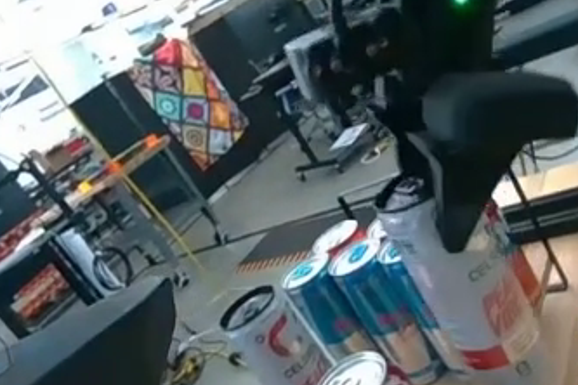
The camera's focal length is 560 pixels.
Depth of the blue can at pixel (380, 309) from the viewer (centimeters)? Answer: Approximately 47.6 cm
